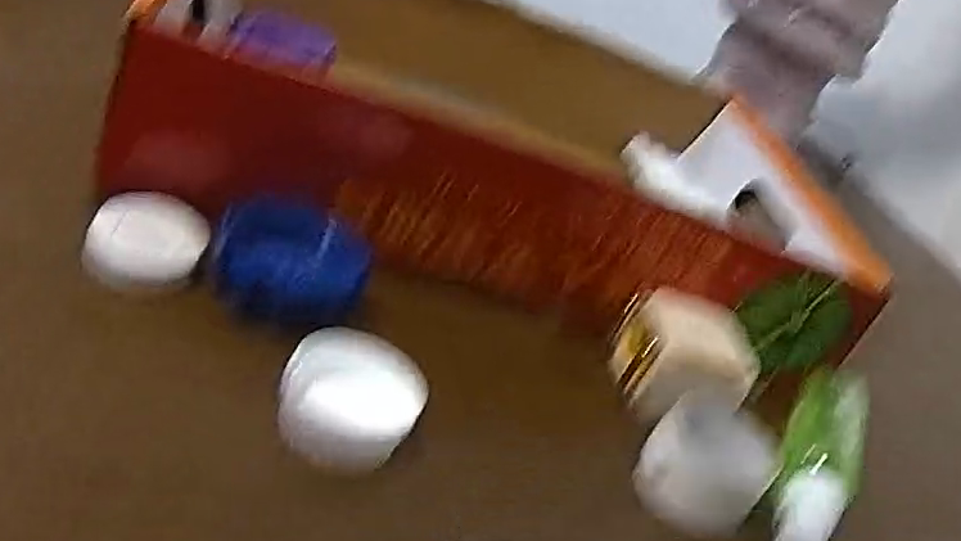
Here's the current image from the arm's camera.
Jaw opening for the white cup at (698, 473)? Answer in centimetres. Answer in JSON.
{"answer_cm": 4.4}
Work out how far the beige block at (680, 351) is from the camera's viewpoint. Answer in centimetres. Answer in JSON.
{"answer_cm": 35.2}
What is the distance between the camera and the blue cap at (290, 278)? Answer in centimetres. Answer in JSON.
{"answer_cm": 29.5}
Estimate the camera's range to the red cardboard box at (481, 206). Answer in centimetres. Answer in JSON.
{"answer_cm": 33.9}
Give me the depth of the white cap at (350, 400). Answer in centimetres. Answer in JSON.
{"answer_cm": 26.6}
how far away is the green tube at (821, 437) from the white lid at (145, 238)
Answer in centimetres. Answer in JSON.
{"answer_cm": 25.2}
